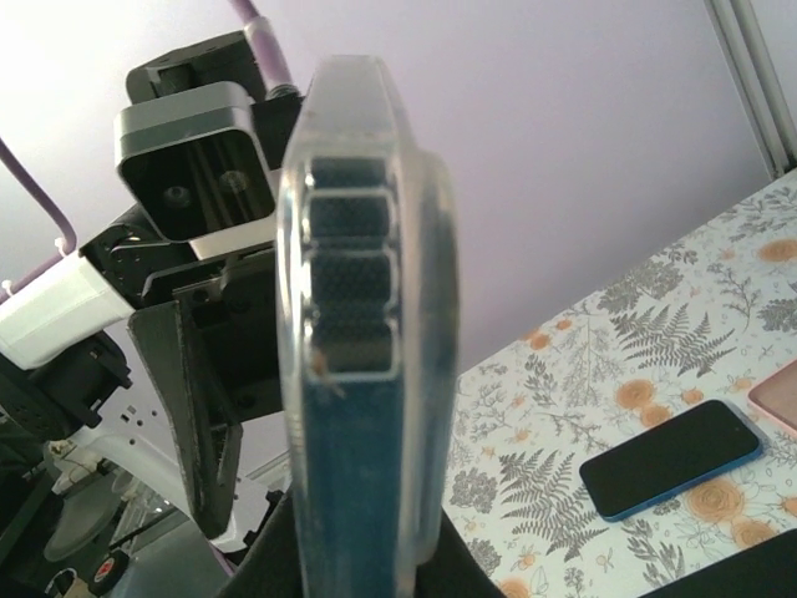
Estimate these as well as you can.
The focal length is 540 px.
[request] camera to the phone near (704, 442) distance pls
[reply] It's 47.2 cm away.
